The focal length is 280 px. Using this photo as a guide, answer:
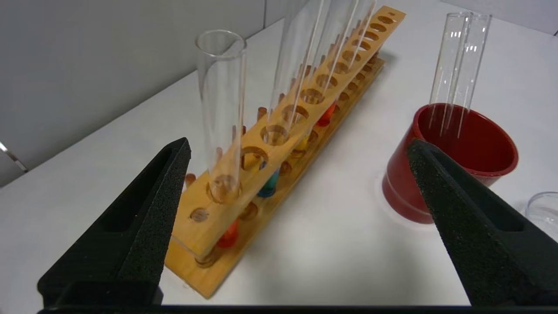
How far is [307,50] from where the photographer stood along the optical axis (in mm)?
158

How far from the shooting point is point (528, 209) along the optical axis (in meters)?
0.291

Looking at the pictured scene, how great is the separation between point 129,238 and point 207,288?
0.514ft

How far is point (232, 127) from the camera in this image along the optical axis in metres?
0.126

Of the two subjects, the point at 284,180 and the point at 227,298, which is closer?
the point at 227,298

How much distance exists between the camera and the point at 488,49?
52.7cm

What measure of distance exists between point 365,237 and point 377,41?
0.223m

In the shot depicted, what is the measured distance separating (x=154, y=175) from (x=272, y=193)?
17.3cm

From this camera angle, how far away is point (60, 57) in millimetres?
254

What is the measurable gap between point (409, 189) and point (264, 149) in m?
0.139

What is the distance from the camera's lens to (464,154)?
262 millimetres

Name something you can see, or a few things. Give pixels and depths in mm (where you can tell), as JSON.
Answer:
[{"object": "red tube", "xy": [221, 108], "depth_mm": 115}, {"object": "blue tube", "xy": [269, 185]}]

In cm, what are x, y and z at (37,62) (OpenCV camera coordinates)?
(-20.8, -8.0, 24.2)

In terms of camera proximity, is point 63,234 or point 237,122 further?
point 63,234

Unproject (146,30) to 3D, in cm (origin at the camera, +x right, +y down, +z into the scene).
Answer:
(-14.5, -13.9, 31.2)

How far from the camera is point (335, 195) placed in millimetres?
286

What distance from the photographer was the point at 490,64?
493 millimetres
